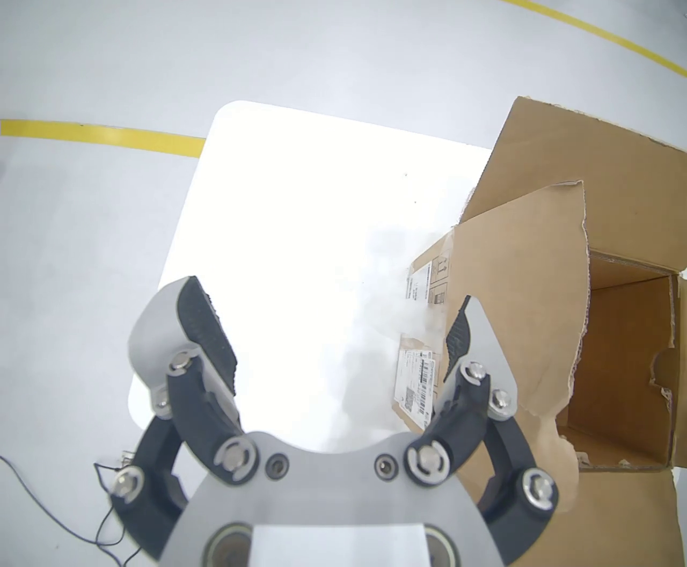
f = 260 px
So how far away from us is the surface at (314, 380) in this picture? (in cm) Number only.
39.6

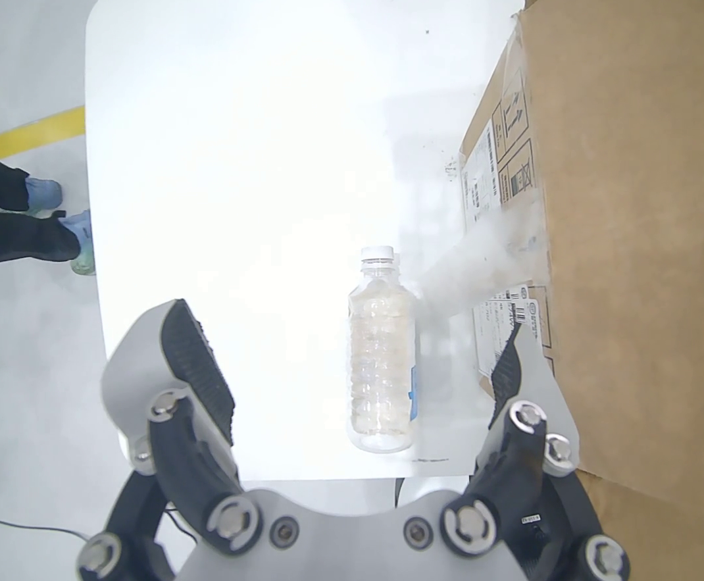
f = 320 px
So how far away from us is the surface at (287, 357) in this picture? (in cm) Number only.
33.1

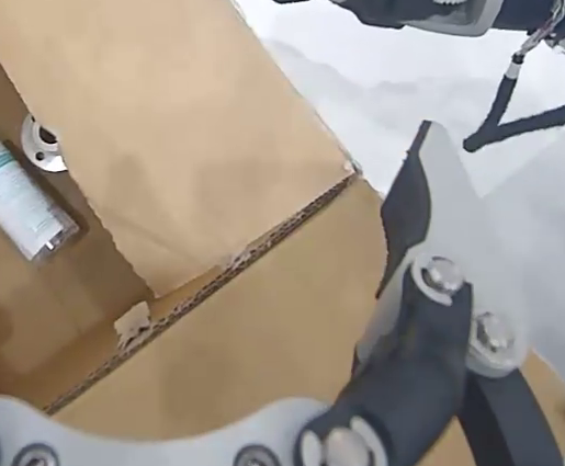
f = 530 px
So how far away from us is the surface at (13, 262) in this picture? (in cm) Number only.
36.5

